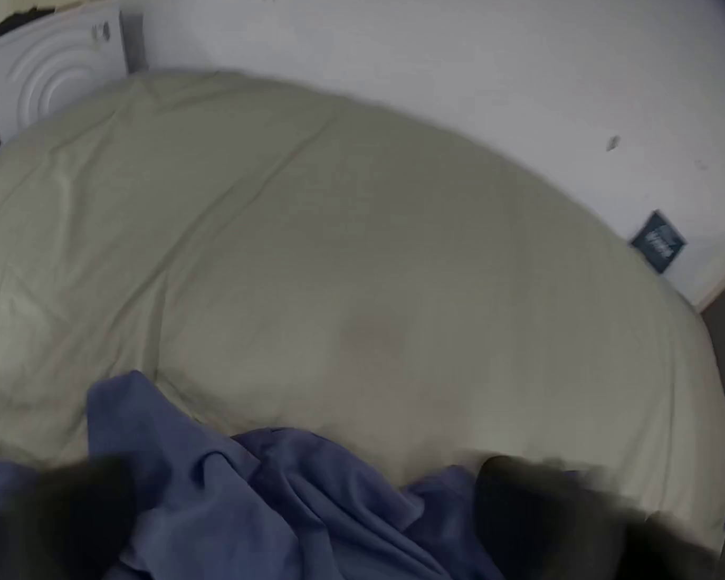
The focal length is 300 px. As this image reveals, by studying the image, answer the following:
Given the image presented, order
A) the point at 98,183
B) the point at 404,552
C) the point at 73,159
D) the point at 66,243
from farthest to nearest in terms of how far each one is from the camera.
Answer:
the point at 73,159 > the point at 98,183 > the point at 66,243 > the point at 404,552

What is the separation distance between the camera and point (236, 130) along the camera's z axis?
379 mm

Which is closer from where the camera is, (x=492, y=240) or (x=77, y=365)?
(x=77, y=365)

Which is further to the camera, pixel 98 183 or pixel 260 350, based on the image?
pixel 98 183

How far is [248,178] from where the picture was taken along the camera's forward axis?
0.305 m

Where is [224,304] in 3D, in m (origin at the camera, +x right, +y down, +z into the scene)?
(-0.101, 0.010, 0.204)

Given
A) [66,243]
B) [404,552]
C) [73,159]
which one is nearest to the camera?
[404,552]

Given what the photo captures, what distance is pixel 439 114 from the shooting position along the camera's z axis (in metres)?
0.696

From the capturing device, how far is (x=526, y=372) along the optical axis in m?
0.234

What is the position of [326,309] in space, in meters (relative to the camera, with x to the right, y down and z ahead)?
(-0.027, 0.015, 0.223)

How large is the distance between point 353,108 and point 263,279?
1.522ft

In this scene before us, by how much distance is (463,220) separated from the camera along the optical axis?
0.346 m

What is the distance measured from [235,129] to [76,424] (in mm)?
425

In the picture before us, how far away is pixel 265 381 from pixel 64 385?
154 millimetres

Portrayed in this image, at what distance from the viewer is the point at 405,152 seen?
433 millimetres

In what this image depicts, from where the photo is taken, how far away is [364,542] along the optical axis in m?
0.142

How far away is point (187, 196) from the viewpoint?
0.269 metres

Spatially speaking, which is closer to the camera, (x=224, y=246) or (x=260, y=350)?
(x=260, y=350)

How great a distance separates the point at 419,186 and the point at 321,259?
194 millimetres

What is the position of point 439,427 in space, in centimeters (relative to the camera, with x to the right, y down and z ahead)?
(5.5, 9.1, 18.8)

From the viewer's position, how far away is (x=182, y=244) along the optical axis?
229 millimetres

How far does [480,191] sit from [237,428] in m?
0.425
